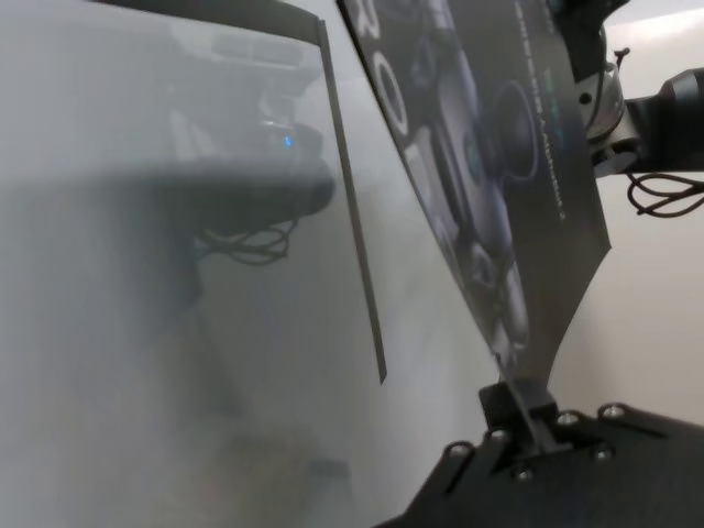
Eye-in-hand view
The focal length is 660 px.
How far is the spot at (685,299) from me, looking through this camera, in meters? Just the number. 1.23
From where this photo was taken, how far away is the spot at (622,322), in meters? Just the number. 1.26
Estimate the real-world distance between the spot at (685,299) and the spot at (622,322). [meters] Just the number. 0.12
